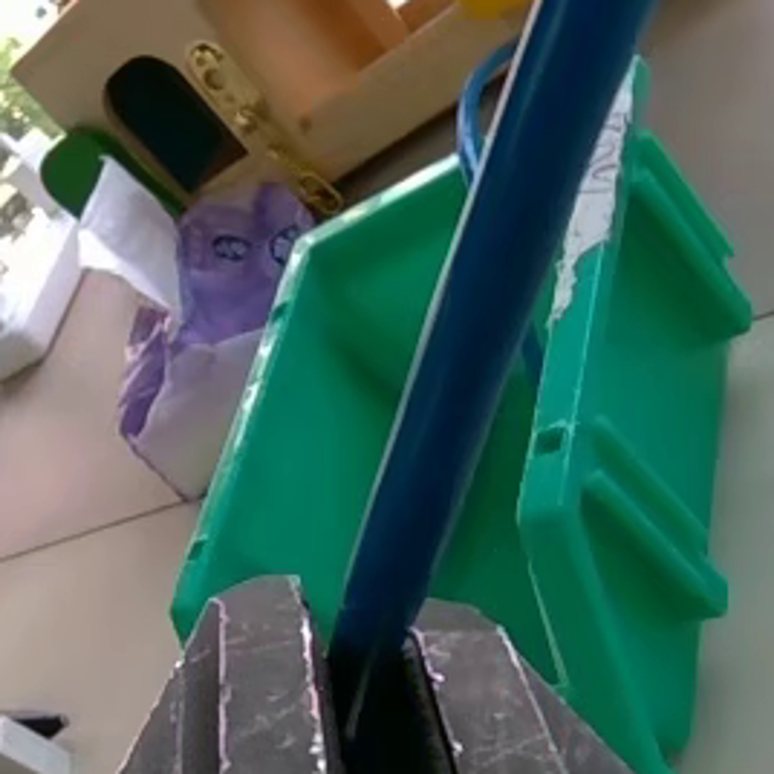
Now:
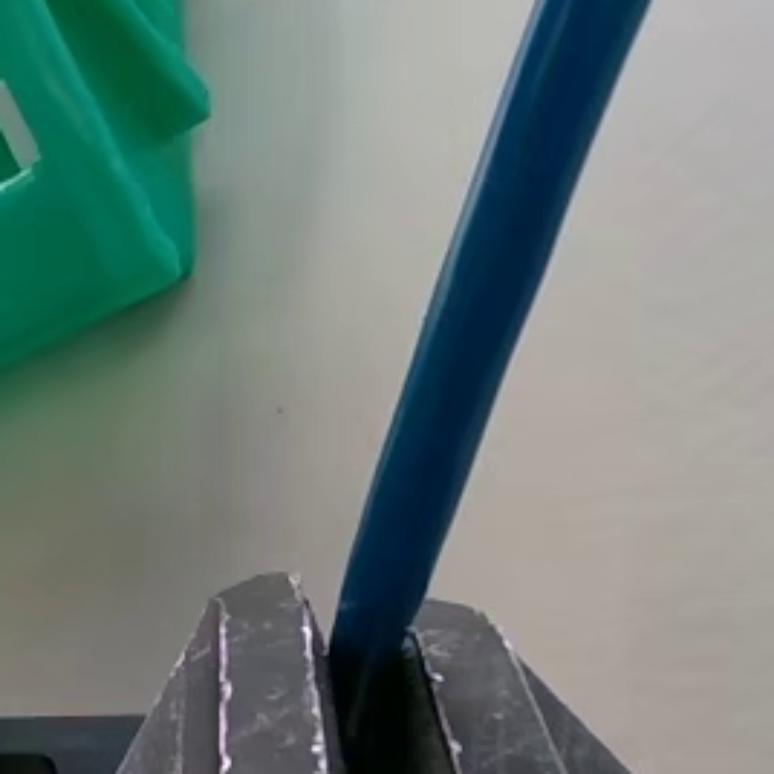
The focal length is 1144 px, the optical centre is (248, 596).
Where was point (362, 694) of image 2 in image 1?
on the gripper
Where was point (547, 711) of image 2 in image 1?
on the gripper
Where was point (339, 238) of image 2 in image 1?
out of view
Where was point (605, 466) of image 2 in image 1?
out of view
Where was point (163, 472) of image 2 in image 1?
out of view
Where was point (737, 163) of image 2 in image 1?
out of view
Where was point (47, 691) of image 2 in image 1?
out of view
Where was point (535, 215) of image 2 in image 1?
on the gripper
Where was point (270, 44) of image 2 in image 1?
out of view
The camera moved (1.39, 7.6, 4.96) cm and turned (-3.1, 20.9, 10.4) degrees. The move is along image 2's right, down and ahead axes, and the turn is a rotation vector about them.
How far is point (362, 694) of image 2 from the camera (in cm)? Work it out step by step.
In image 1: it moves with the camera, so can't triangulate
Estimated depth ~ 9.0 cm
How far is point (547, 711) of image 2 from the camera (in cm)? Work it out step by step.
In image 1: it moves with the camera, so can't triangulate
Estimated depth ~ 8.0 cm
